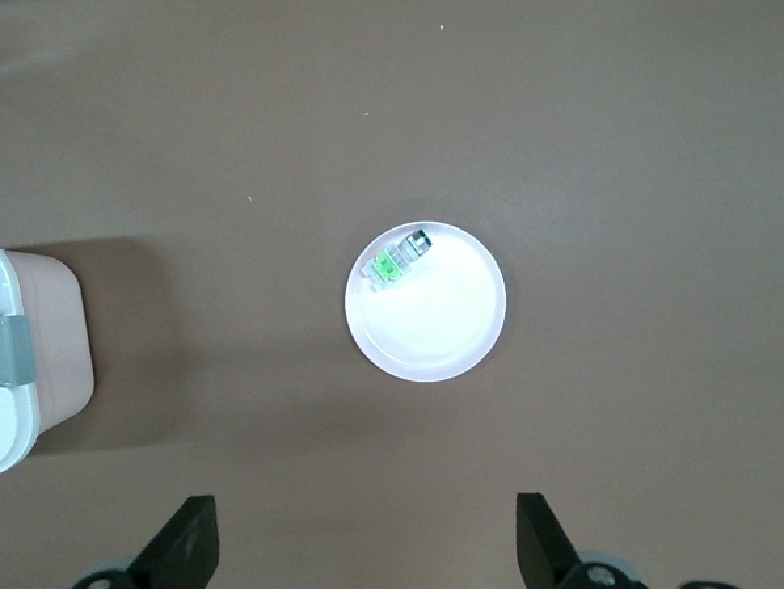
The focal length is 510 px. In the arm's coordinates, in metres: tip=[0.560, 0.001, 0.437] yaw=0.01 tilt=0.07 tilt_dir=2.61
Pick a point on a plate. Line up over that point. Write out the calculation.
Plate: at (425, 328)
Where the gripper would land: (409, 337)
Offset right in the picture ≈ 0.018 m
Offset up in the picture ≈ 0.011 m
Picture right, in the arm's axes = (cos(yaw), sin(yaw)) = (cos(0.01), sin(0.01)) = (1.000, 0.010)
Picture up, in the arm's axes = (-sin(yaw), cos(yaw)) = (-0.010, 1.000)
Move = offset right × picture right + offset up × picture up = 0.018 × (1.000, 0.010) + 0.011 × (-0.010, 1.000) = (0.018, 0.011) m
Target = tip + move = (0.560, 0.001) + (0.018, 0.011) = (0.578, 0.012) m
Distance to move = √(0.018² + 0.011²) = 0.021 m
Lined up before the move (within 0.02 m)? 0.021 ≥ 0.02, so no
